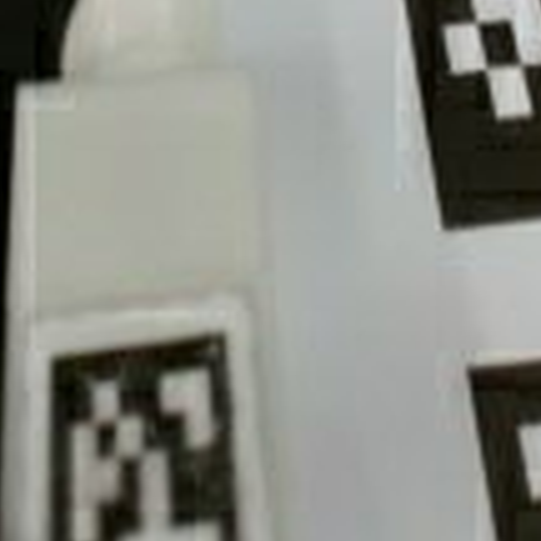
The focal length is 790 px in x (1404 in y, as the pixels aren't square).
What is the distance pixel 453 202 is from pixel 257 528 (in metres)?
0.065

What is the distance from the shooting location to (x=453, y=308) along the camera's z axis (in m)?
0.125

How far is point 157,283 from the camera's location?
8.9cm

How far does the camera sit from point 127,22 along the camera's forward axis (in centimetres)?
10.3

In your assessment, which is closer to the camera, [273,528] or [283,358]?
[273,528]

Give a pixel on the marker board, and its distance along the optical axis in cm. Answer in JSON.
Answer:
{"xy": [488, 182], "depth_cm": 13.2}

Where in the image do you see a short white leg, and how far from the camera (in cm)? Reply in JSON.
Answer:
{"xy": [152, 333], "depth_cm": 8.5}

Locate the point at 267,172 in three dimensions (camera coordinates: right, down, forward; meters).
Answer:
(0.000, -0.009, 0.131)

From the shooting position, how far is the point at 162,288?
89mm

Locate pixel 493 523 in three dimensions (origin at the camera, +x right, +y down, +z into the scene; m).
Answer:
(0.031, 0.020, 0.114)

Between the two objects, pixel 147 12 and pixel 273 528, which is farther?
pixel 147 12

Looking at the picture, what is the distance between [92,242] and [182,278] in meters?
0.011

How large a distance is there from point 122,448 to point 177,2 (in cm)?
4.3

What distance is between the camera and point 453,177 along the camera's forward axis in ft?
0.433

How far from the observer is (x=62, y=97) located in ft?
0.320

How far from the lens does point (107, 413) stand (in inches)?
3.01

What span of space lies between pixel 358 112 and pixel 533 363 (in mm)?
36

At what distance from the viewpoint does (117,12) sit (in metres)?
0.104
